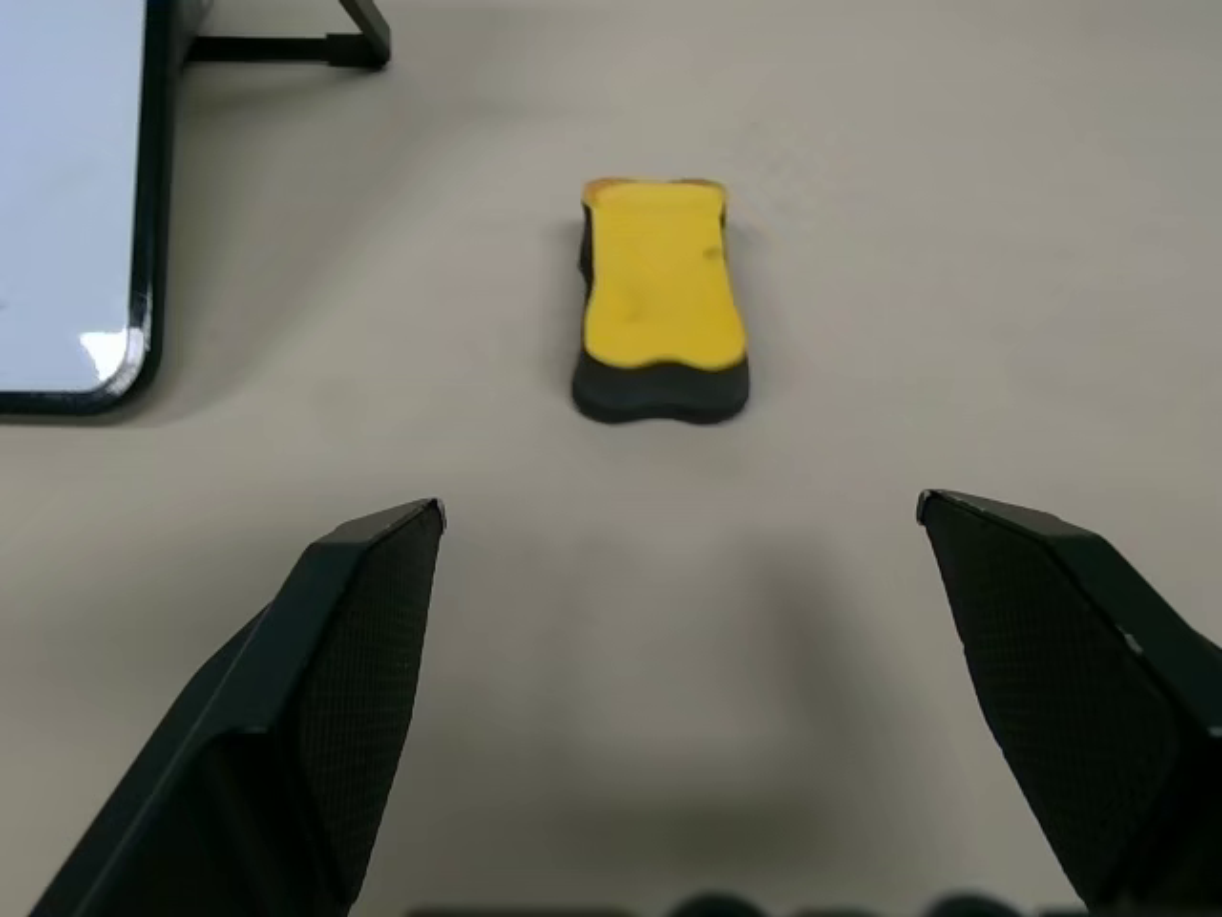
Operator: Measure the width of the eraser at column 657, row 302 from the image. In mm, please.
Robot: roughly 33 mm
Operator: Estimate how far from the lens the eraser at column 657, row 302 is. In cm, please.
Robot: The depth is 16.8 cm.
